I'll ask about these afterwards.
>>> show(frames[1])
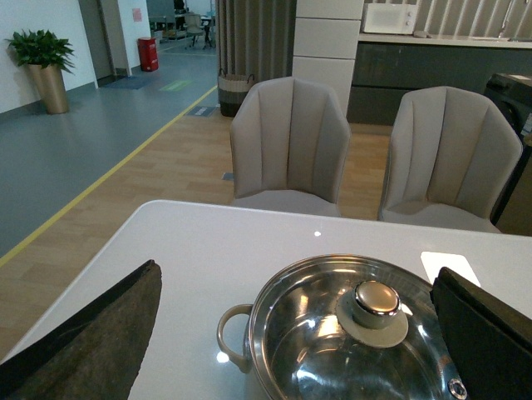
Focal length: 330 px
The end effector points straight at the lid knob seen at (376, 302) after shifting four inches right and seven inches down.
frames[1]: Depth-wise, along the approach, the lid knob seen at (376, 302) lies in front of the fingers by six inches.
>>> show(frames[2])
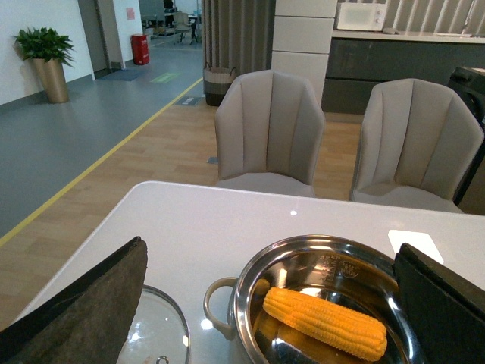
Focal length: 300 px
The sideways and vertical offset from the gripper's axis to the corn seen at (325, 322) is four inches right and eleven inches down.
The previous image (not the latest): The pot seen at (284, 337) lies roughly thirteen inches from the fingertips.
